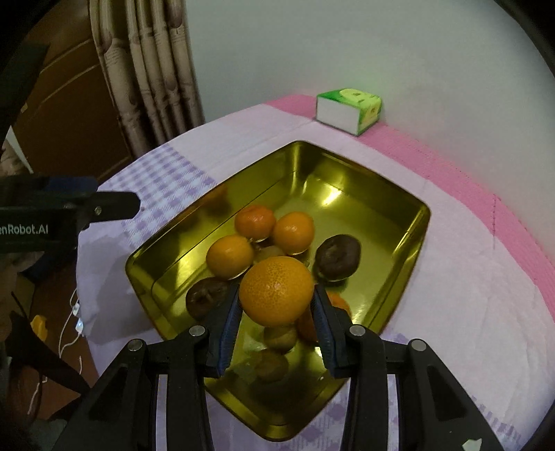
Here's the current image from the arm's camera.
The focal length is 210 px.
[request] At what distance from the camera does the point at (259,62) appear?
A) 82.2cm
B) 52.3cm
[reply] B
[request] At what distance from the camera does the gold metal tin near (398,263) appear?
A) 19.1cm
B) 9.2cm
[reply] A
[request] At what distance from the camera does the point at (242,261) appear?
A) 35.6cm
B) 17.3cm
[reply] B
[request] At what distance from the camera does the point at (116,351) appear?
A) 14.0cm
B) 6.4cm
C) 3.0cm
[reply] A
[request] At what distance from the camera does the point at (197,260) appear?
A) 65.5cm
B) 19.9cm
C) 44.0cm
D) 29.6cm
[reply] B
